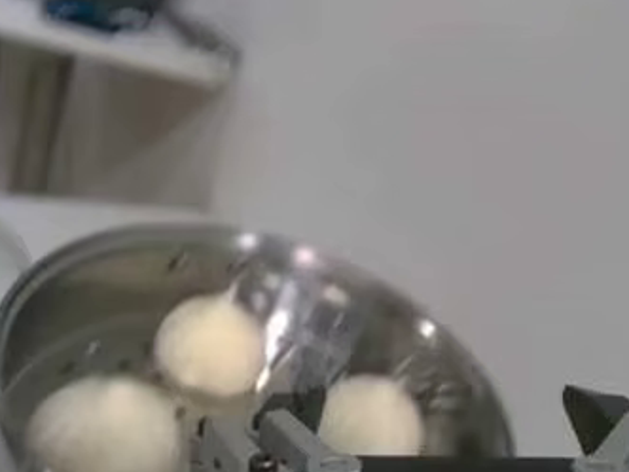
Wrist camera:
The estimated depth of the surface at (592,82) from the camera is 20 inches.
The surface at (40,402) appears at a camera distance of 14 inches.
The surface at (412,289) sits 28 inches from the camera.
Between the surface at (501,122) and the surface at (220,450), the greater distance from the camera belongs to the surface at (501,122).
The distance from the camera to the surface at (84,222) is 31 inches.
